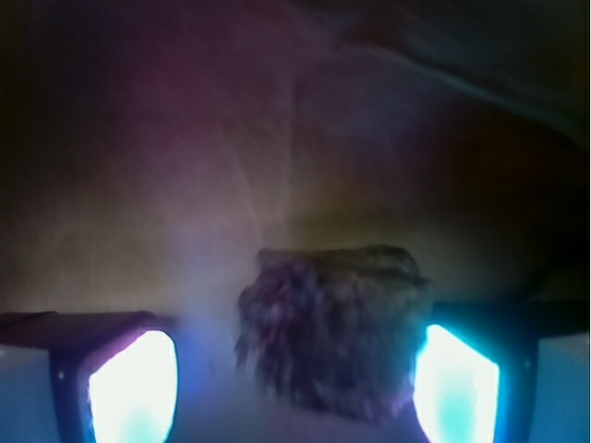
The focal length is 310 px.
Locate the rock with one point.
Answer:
(332,328)

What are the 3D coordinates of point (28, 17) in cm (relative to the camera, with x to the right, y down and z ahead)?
(-11.2, -9.2, 11.7)

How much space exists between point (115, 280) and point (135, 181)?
0.126 ft

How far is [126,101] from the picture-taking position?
11.4 centimetres

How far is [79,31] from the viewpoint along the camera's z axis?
4.55 inches

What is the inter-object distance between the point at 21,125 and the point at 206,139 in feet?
0.261

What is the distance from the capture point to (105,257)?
0.114 meters

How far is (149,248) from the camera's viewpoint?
0.372 ft

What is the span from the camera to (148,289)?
113mm

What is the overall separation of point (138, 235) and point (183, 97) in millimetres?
55

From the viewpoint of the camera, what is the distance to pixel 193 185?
114mm

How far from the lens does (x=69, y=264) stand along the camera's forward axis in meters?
0.115

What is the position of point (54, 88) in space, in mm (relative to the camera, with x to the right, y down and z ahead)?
(-92, -56, 115)

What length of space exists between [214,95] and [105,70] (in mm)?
46

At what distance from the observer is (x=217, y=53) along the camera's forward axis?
0.112 meters
